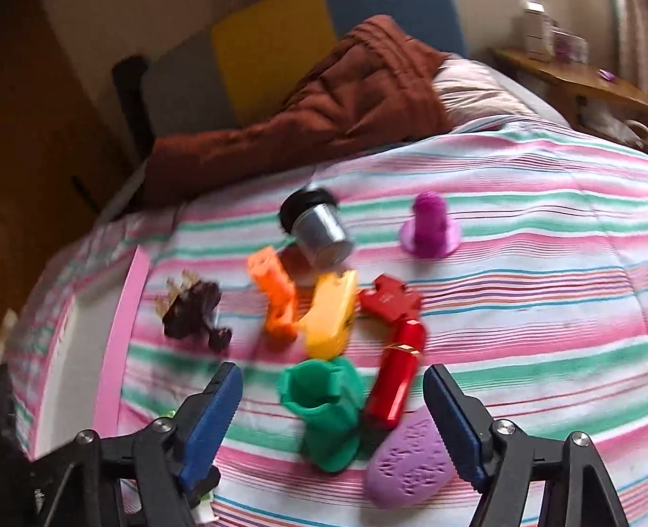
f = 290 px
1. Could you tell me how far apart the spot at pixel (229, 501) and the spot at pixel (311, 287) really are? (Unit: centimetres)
17.8 centimetres.
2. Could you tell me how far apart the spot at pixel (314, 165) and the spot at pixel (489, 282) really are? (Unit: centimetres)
26.9 centimetres.
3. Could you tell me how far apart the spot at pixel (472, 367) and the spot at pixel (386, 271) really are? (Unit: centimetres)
10.4 centimetres.
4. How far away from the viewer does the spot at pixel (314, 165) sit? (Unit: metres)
0.375 metres.
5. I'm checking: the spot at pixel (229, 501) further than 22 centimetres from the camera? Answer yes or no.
No.
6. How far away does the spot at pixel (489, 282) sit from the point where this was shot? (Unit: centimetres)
19.5 centimetres.
